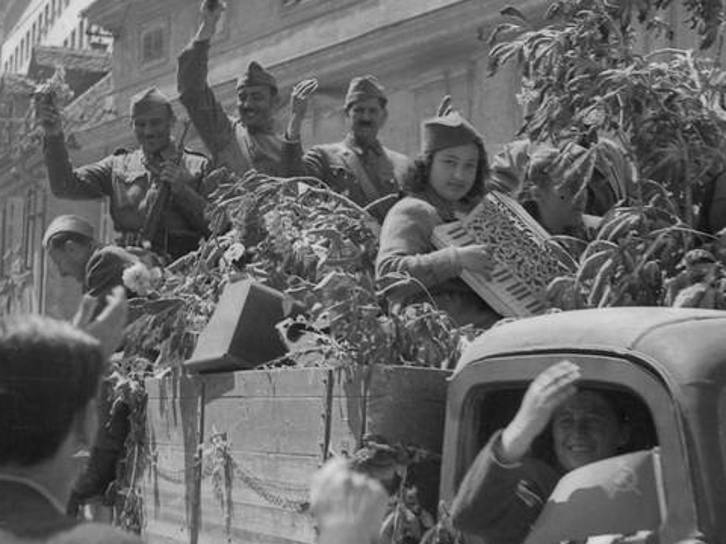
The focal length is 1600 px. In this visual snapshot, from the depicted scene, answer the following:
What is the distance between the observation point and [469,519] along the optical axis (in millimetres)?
3816

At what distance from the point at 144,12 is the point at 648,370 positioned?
2343 cm

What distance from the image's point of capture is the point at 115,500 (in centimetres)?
591

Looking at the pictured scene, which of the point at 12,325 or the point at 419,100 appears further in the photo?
the point at 419,100

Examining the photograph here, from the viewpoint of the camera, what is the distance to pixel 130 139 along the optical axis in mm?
23204

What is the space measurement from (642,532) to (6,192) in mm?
23932

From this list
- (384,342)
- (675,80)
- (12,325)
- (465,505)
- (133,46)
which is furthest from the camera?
(133,46)

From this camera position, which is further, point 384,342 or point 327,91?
point 327,91

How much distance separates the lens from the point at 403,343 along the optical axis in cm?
464

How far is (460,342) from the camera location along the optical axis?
4.70 metres

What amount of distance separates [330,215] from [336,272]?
2.32 feet

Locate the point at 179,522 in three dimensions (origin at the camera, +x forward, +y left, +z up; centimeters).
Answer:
(531, 60, -82)

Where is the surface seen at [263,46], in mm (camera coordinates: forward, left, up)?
(22860, 1407, 3216)

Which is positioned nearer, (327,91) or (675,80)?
(675,80)

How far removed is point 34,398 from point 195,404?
115 inches

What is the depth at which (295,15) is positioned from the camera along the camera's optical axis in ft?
73.6

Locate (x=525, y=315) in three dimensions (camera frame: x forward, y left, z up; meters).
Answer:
(5.07, -0.52, -0.14)

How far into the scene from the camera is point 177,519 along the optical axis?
533 cm

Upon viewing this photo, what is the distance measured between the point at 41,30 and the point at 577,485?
29.0 m

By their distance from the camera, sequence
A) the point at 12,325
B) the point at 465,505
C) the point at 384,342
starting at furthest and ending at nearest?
the point at 384,342, the point at 465,505, the point at 12,325

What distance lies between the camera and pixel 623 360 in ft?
11.9

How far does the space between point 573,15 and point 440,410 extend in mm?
2287

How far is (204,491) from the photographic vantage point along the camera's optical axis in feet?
16.8
